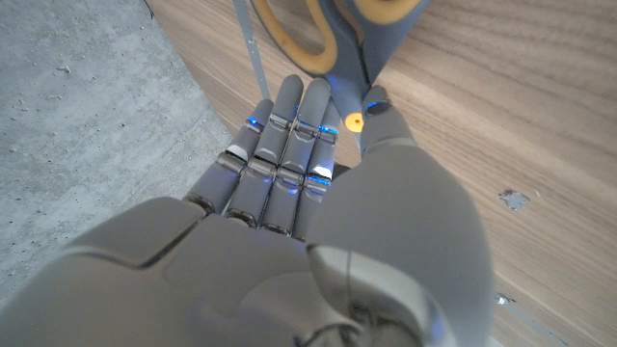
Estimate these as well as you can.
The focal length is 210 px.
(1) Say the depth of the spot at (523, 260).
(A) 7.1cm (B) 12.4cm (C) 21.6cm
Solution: C
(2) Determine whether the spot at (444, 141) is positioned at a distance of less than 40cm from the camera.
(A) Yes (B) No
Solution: A
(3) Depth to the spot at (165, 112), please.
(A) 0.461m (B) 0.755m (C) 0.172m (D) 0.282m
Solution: A
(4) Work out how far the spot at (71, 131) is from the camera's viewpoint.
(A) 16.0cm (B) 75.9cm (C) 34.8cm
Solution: C
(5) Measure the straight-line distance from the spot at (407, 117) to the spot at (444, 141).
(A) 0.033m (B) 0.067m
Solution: A
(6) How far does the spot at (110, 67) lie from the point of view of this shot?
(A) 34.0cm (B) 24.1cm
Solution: A
